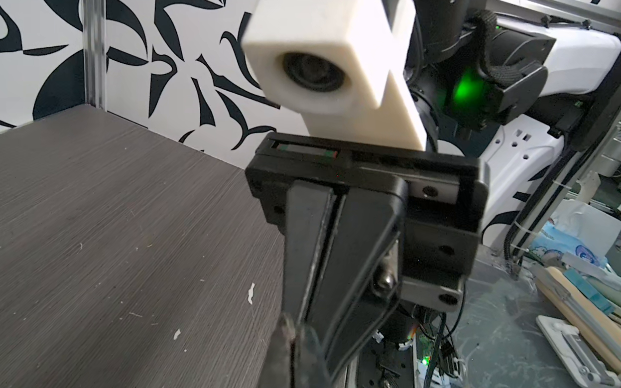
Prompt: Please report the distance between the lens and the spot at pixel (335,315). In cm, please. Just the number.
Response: 11.4

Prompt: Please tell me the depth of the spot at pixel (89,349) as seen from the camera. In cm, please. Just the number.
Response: 36.7

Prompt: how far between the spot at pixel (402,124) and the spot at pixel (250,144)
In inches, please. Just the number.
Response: 27.1

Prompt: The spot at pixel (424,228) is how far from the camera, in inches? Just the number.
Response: 5.6

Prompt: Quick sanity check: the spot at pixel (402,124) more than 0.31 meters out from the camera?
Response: nope

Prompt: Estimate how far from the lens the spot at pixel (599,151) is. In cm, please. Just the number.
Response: 59.5

